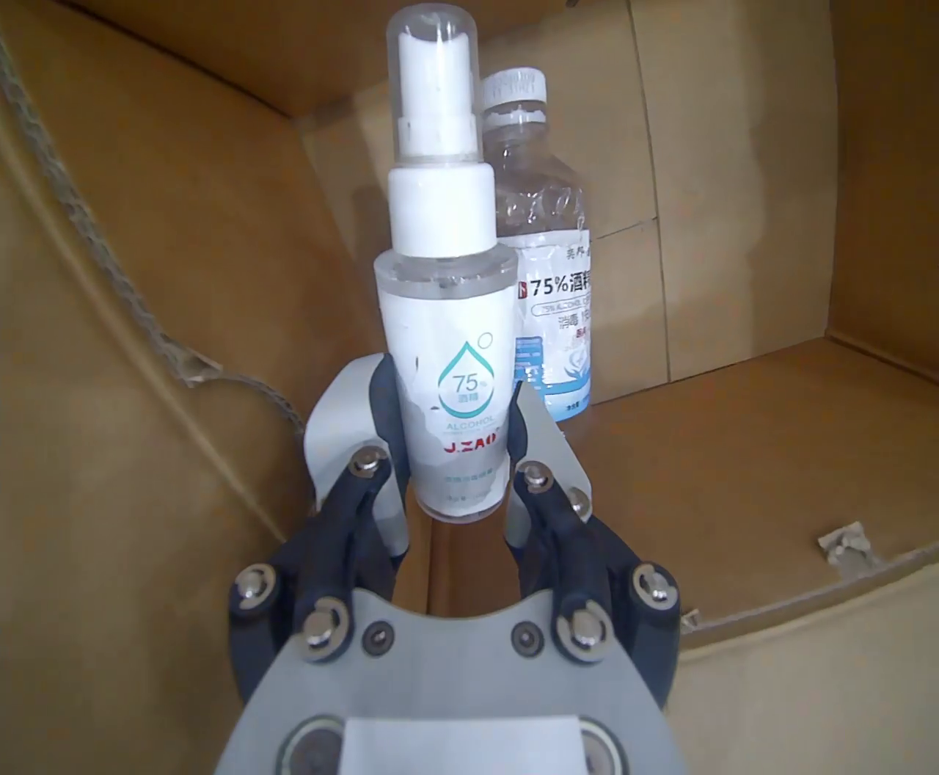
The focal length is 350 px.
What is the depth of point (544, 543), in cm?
8.0
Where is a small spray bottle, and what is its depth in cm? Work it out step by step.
Location: (444, 278)
Opposite edges: (376, 273), (515, 253)
Apparent span = sqrt((515 - 376)^2 + (273 - 253)^2) = 140 px
Physical span: about 3.8 cm
Depth = focal length * physical span / apparent span = 350 * 3.8 / 140 = 9.5 cm
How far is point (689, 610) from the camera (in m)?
0.126
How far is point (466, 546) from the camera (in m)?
0.180
